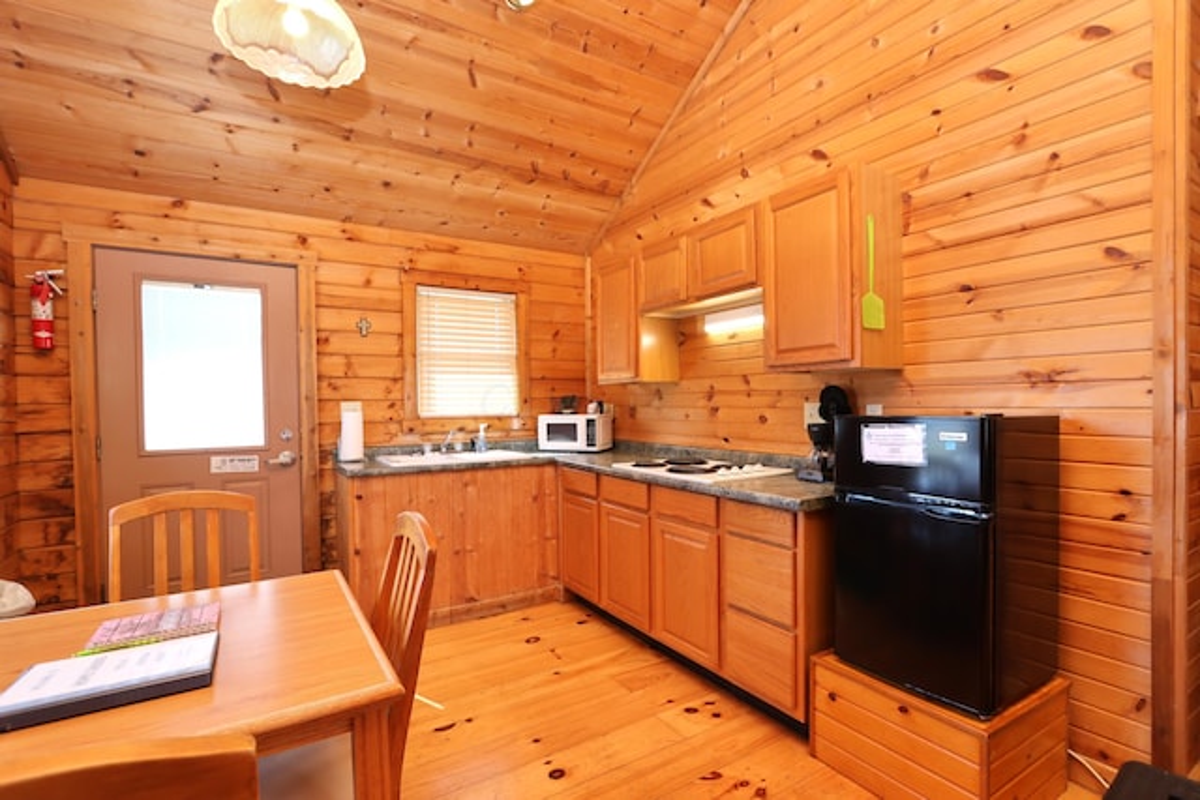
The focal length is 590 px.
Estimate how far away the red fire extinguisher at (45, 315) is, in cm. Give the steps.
Edge pixels: (47, 270), (44, 351)
Physical size ~ 38.8 cm
Size in pixels = sqrt((47 - 44)**2 + (351 - 270)**2) = 81 px
Distance from the camera = focal length * physical size / size in pixels = 590 * 38.8 / 81 = 282.6 cm
